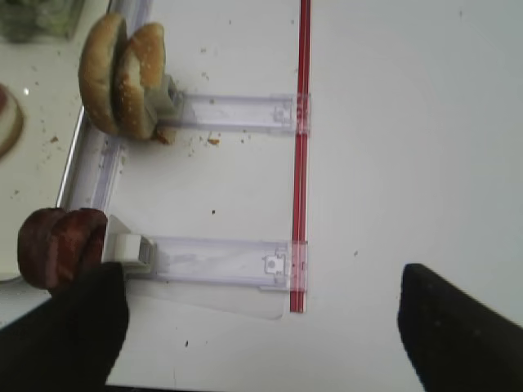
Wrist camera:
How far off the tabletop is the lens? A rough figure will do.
309 mm
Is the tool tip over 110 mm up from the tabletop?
Yes
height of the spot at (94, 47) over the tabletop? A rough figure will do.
99 mm
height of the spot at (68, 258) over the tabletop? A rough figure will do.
65 mm
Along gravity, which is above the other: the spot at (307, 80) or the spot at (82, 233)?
The spot at (82, 233)
